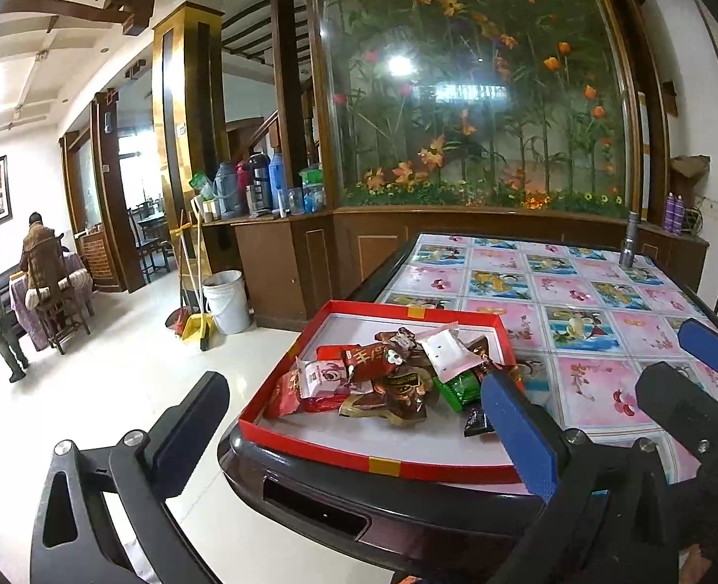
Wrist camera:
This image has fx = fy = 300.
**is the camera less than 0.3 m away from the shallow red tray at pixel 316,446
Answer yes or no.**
yes

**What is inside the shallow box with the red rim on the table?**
A pile of wrapped snacks

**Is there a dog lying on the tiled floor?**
No, there is no dog on the floor.

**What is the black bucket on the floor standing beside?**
The bucket is white; it's beside a wooden cabinet.

